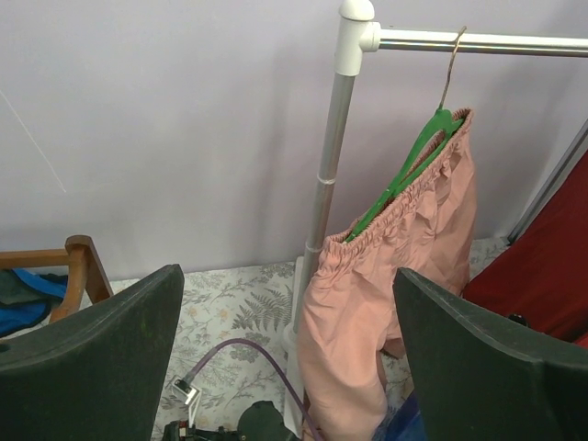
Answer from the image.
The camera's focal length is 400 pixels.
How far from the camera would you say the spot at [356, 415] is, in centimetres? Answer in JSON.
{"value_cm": 51.3}
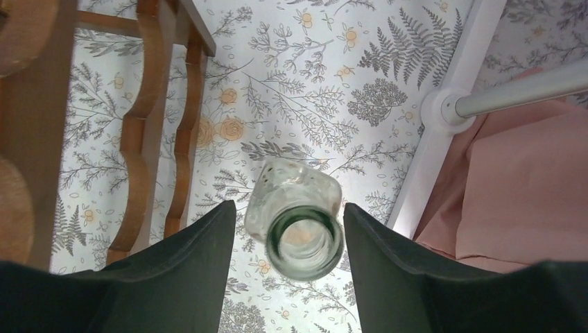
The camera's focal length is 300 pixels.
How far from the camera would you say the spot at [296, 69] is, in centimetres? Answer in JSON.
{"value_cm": 36.1}
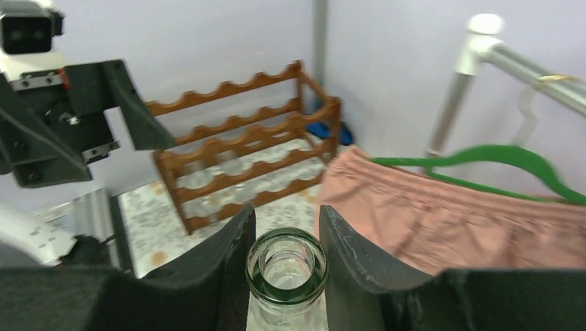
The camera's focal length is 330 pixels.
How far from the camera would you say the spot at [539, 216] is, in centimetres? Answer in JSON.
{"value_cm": 38.5}
